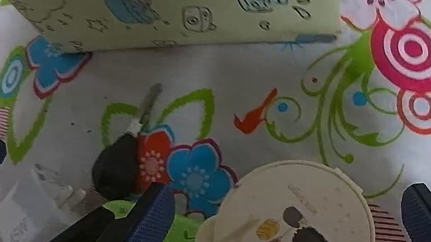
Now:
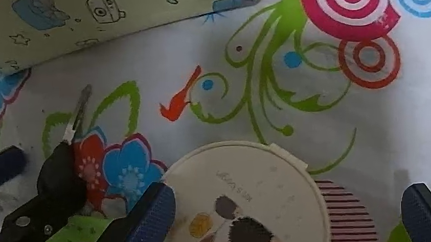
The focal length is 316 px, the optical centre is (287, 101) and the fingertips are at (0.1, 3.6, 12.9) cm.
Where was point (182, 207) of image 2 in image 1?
[252, 211]
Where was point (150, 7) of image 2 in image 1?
[241, 27]
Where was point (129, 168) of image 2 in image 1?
[195, 169]
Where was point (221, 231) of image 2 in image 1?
[285, 236]
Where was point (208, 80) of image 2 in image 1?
[283, 103]
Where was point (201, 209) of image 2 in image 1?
[271, 215]
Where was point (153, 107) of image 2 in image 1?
[227, 118]
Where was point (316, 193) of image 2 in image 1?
[368, 214]
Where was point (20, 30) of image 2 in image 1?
[101, 17]
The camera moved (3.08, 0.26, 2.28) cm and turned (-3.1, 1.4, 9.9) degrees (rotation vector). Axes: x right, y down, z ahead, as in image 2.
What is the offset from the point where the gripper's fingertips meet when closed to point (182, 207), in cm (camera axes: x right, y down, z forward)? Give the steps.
In image 1: (252, 211)
Lens distortion: too large to triangulate
Estimated depth ≈ 11.5 cm
Right of the camera ≈ -4.2 cm
Down from the camera ≈ 4.2 cm
Offset = (right, down, depth) − fingertips = (-4.2, 4.2, 11.5) − (0.1, 3.6, 12.9) = (-4.3, 0.6, -1.4) cm
Between the fingers? maybe
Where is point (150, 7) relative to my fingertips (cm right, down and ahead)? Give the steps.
In image 1: (241, 27)
Lens distortion: too large to triangulate
Estimated depth ≈ 13.7 cm
Right of the camera ≈ -6.6 cm
Down from the camera ≈ -4.5 cm
Offset = (right, down, depth) − fingertips = (-6.6, -4.5, 13.7) − (0.1, 3.6, 12.9) = (-6.7, -8.1, 0.8) cm
Between the fingers? no
